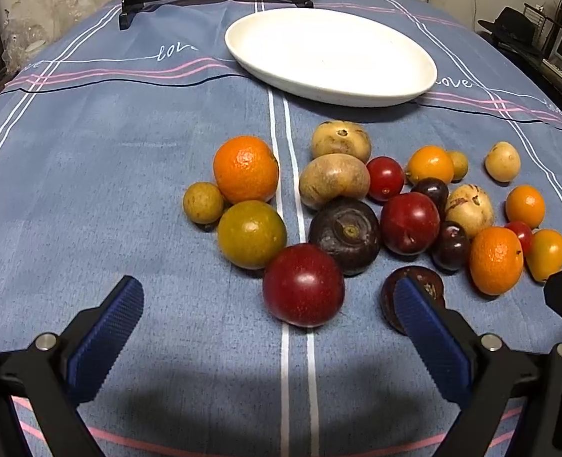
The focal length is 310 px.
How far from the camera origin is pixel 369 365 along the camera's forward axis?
0.148 metres

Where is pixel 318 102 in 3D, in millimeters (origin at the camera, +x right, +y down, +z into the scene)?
(36, -119, 275)

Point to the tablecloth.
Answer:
[118, 182]

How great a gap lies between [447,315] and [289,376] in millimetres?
89

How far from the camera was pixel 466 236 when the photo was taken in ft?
0.562

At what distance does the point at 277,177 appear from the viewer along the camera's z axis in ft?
0.621

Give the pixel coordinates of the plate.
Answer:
(331,56)

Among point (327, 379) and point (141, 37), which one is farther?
point (141, 37)

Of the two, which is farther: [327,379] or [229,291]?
[229,291]

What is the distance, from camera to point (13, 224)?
173 millimetres

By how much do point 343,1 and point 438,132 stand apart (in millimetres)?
434

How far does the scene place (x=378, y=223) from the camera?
0.179m

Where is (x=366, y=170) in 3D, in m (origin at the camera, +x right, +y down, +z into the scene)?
(0.053, -0.035, 0.183)

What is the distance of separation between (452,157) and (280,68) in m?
0.204

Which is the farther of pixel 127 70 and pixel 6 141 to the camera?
pixel 127 70

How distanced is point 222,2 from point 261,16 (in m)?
0.204

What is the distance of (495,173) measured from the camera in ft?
0.762

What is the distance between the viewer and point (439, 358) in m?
0.078

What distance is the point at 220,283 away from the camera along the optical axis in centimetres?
17.1
